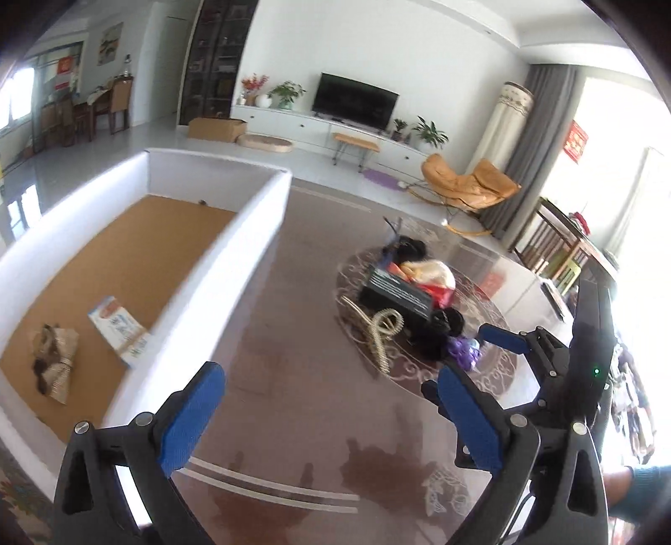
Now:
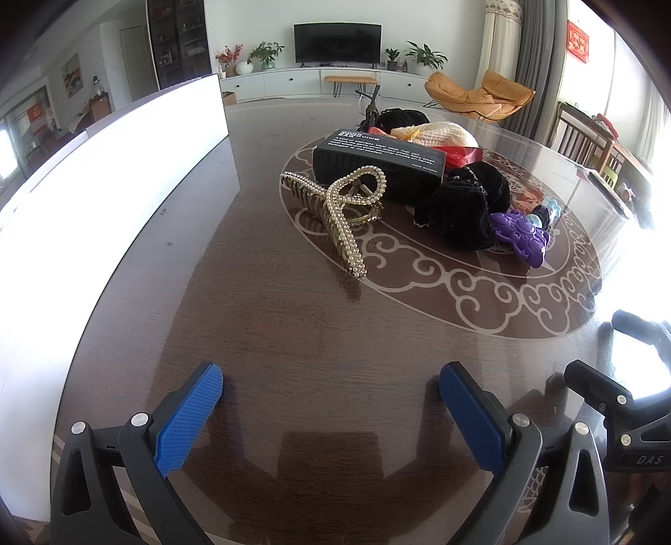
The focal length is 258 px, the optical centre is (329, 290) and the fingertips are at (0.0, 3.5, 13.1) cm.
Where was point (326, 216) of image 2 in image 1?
[369, 336]
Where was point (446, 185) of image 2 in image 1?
[429, 324]
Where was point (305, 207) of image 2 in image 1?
[351, 320]
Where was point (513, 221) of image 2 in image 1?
[460, 345]
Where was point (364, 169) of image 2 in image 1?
[391, 311]
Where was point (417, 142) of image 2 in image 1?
[418, 282]
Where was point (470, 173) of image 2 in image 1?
[444, 316]
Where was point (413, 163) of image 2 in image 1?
[415, 307]
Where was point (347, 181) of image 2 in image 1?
[381, 317]
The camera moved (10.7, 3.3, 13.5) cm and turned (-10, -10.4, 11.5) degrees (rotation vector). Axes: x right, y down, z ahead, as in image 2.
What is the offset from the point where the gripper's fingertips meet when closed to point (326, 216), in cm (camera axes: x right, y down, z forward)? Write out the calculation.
In image 1: (369, 336)
Lens distortion: small
With the camera's turn undone = (369, 336) rotated by (10, 10.4, -11.5) degrees = (422, 278)
Parallax in x = 422 - 326 = 96 px
Pixels from centre = 422 - 329 = 93 px
Depth = (focal length × move right - pixels from centre × move ahead) / parallax = (258 × 10.7 - 93 × 13.5) / 96 = (2760.6 - 1255.5) / 96 = 1505.1 / 96 = 15.7 cm
Right of the camera = (x - centre x) × depth / focal length = (326 - 329) × 15.7 / 258 = -0.2 cm
Down from the camera = (y - centre y) × depth / focal length = (216 - 290) × 15.7 / 258 = -4.5 cm
From the fingertips = (right, down, depth) - fingertips = (-0.2, -4.5, 15.7) - (0.0, 3.5, 13.1) = (-0.2, -8.0, 2.6) cm
Would the fingertips close on that exact spot? no
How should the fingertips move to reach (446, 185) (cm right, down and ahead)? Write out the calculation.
In image 1: (429, 324)
Lens distortion: too large to triangulate
Estimated depth ≈ 15.1 cm
Right of the camera ≈ 7.9 cm
Down from the camera ≈ -7.1 cm
From the fingertips = (right, down, depth) - fingertips = (7.9, -7.1, 15.1) - (0.0, 3.5, 13.1) = (7.9, -10.6, 2.0) cm
Would the fingertips close on that exact spot? no
